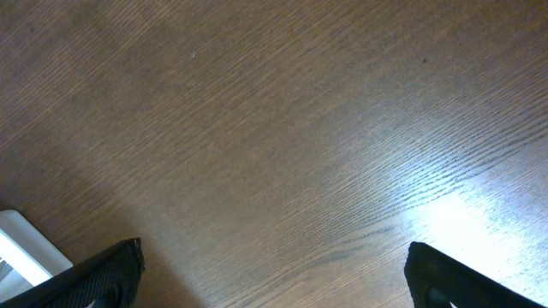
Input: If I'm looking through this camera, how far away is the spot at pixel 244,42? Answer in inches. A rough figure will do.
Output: Depth: 9 in.
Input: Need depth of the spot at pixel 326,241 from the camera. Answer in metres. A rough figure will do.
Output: The depth is 0.26 m.
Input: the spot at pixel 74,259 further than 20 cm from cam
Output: Yes.
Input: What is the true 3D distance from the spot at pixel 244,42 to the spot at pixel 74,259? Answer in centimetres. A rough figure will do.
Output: ~27 cm
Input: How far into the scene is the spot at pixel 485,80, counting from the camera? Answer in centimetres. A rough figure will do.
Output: I'd estimate 22 cm.
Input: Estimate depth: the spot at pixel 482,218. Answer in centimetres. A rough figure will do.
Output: Around 26 cm.
